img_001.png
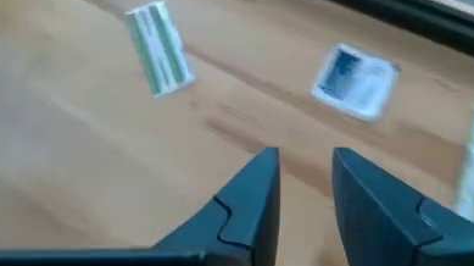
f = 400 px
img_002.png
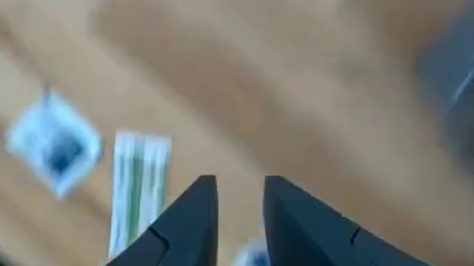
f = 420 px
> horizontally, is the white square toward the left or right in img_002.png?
left
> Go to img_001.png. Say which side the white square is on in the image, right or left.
right
